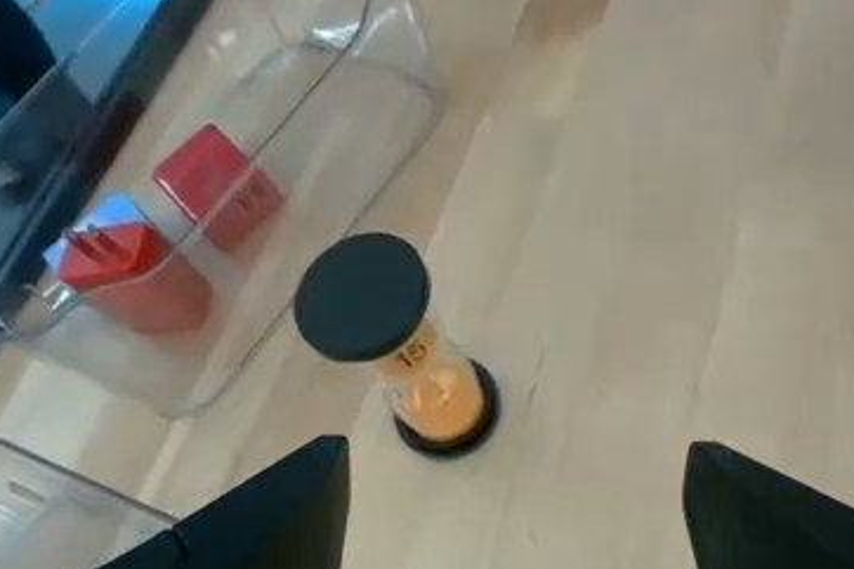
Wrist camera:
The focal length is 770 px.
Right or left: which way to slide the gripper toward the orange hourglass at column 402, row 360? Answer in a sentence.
Horizontally, the orange hourglass at column 402, row 360 is offset from the gripper to the left.

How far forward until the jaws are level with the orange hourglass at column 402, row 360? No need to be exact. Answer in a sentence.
The remaining forward travel before the fingers are even with the orange hourglass at column 402, row 360 is 14 centimeters.

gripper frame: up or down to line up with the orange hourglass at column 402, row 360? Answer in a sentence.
To aim directly at the orange hourglass at column 402, row 360, the end effector must shift, in its own frame, down.

